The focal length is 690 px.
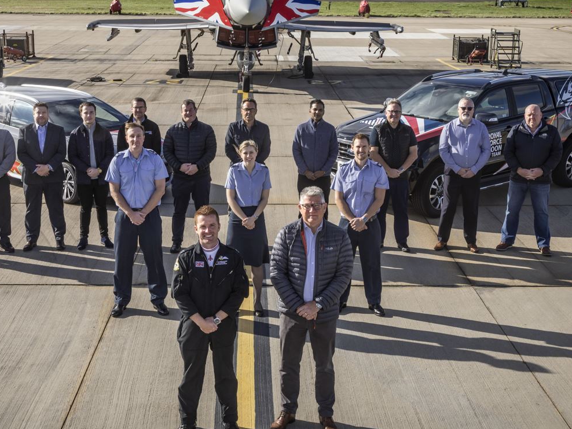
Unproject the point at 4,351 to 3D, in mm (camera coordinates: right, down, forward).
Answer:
(-2609, 1274, 6351)

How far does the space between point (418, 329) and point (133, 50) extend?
2672cm

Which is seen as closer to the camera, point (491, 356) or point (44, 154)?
point (491, 356)

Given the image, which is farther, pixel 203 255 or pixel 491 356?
pixel 491 356

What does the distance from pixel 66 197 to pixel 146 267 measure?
2.84 metres

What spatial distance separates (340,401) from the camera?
18.9 ft

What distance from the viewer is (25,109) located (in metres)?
10.8

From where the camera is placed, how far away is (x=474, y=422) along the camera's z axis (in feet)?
18.2

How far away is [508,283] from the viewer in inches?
324

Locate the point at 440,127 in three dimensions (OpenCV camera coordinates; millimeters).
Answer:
(2295, -1299, 10439)

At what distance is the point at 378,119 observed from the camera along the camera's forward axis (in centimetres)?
1066

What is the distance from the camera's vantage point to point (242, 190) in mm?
6908

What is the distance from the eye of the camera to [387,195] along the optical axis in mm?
8745

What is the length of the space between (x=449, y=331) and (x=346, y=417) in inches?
75.1

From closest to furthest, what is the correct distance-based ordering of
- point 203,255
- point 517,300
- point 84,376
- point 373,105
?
point 203,255 < point 84,376 < point 517,300 < point 373,105

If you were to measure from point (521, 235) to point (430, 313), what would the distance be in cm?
308

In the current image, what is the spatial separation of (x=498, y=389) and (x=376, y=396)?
106 centimetres

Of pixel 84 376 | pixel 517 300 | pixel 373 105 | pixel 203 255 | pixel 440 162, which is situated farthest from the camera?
pixel 373 105

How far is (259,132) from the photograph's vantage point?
843cm

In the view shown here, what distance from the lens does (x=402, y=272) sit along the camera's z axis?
27.9ft

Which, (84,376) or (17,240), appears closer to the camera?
(84,376)

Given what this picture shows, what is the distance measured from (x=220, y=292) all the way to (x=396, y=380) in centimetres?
200

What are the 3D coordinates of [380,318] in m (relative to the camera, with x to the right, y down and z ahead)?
(0.97, 1.08, 7.28)
